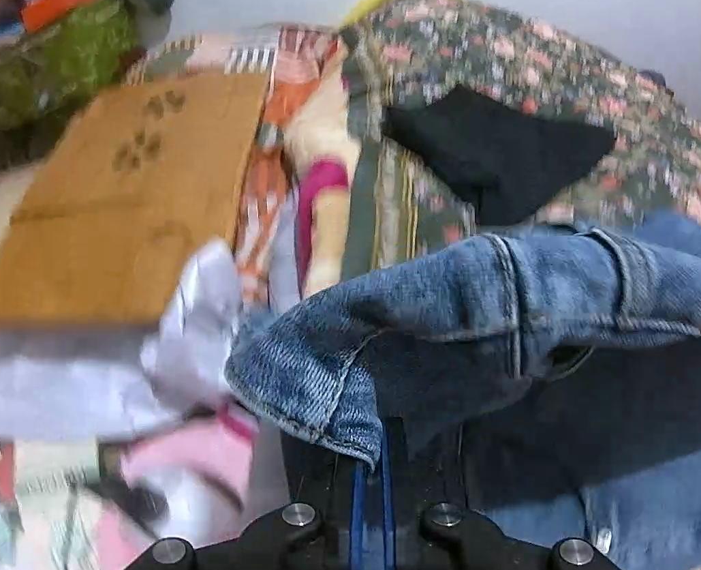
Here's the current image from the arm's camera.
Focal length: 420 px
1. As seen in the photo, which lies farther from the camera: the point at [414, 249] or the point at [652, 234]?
the point at [414, 249]
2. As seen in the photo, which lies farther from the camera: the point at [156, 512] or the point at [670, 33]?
the point at [670, 33]
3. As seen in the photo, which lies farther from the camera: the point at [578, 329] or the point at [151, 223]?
the point at [151, 223]
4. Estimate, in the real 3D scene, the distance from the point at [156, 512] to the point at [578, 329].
around 25.4 cm
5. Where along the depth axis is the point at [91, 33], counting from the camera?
around 91.3 cm
